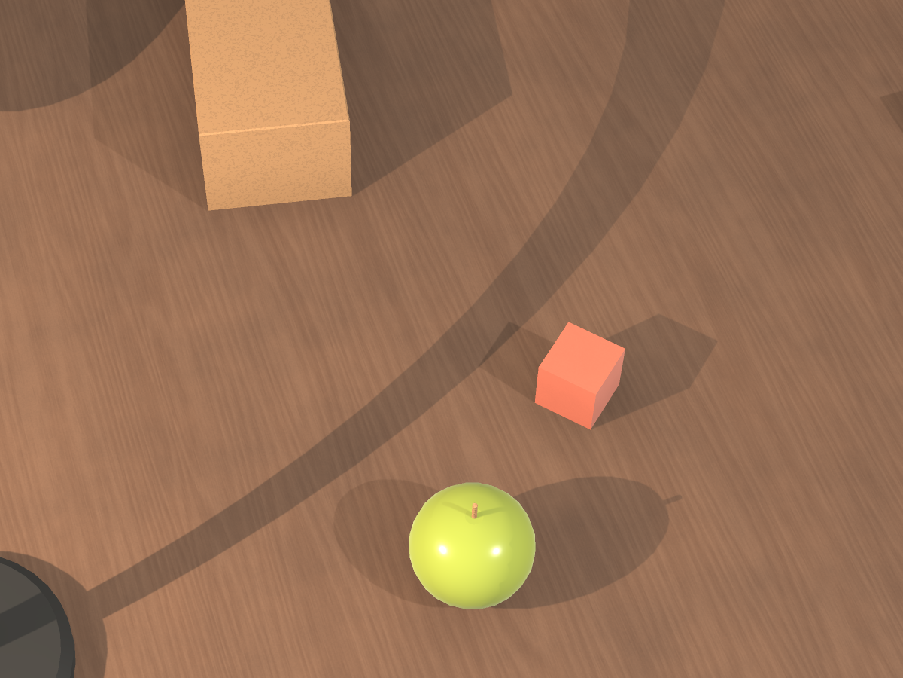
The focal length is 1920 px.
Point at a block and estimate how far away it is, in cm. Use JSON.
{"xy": [579, 375], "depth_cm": 96.8}
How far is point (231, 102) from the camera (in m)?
1.026
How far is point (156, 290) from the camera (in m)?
1.033
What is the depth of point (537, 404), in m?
0.997
